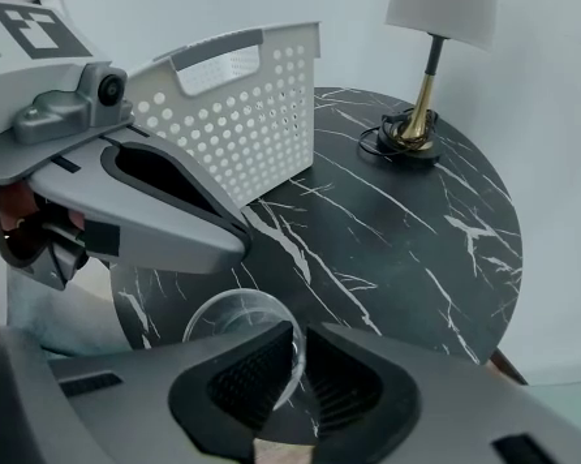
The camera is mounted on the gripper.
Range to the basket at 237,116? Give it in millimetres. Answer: 191 mm
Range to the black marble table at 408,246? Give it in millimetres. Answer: 224 mm
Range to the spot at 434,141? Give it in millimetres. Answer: 297 mm
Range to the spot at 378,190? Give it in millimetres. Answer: 280 mm
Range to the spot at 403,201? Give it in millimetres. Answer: 263 mm
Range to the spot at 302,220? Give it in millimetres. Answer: 269 mm
